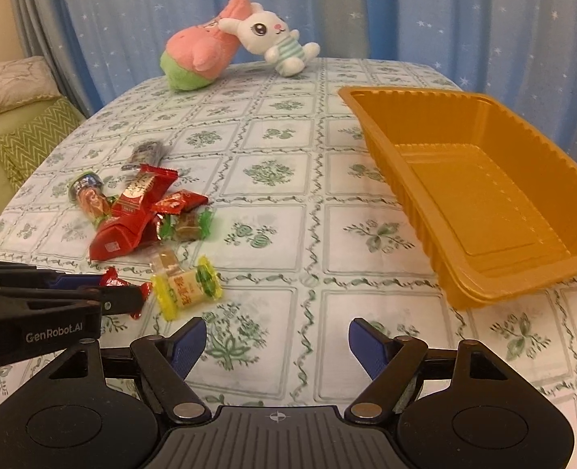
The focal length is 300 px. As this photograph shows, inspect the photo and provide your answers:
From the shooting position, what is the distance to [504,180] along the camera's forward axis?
0.268 m

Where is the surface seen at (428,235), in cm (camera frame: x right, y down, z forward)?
(9.0, 0.0, 18.0)

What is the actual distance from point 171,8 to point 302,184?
906 mm

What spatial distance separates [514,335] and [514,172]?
201mm

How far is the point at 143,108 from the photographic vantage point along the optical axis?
0.502 metres

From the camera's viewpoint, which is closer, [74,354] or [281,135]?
[74,354]

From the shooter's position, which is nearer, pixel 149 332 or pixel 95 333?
pixel 95 333

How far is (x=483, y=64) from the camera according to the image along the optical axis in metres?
0.604

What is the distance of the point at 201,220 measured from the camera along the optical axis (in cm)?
23.6

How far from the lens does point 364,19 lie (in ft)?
1.913

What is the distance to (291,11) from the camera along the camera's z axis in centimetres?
67.7

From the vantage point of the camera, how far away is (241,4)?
46.8 cm

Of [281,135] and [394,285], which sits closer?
[394,285]

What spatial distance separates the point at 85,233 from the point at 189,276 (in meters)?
0.157

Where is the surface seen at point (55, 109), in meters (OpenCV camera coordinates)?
(-0.971, -0.550, 0.922)

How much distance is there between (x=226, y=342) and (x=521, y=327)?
0.645 feet

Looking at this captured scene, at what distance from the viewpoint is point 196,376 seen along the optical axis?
0.156 m
